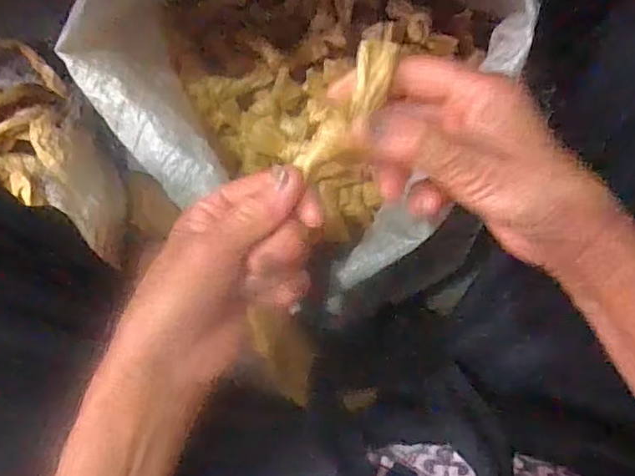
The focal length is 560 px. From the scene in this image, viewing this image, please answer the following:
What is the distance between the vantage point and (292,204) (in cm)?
26.4

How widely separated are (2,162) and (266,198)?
42.8cm

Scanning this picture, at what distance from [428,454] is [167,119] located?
255 millimetres

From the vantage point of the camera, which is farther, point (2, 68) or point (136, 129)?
point (2, 68)

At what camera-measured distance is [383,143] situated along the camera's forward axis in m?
0.238

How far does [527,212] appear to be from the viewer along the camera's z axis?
0.237 meters

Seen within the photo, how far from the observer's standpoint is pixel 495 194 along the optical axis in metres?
0.238

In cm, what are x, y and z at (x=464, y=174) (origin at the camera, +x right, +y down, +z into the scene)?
(6.3, -2.7, 23.9)

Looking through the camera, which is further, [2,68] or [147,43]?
[2,68]

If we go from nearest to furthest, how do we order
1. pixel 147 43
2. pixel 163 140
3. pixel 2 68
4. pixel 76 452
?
pixel 76 452 → pixel 163 140 → pixel 147 43 → pixel 2 68

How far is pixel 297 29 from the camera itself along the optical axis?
18.73 inches

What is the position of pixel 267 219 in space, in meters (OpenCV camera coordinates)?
(-0.023, -0.009, 0.262)

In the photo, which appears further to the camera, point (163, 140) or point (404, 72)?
point (163, 140)

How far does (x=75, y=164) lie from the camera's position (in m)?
0.564

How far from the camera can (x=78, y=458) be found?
247 mm

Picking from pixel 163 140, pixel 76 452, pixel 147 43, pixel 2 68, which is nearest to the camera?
pixel 76 452

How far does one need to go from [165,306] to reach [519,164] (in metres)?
0.165

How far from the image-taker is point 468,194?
0.798 ft

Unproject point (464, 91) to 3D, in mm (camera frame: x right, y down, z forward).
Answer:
(67, -67, 254)

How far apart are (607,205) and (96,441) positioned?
0.790ft

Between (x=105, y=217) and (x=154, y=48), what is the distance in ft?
0.680

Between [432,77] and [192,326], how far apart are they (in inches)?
6.25

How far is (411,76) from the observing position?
0.265m
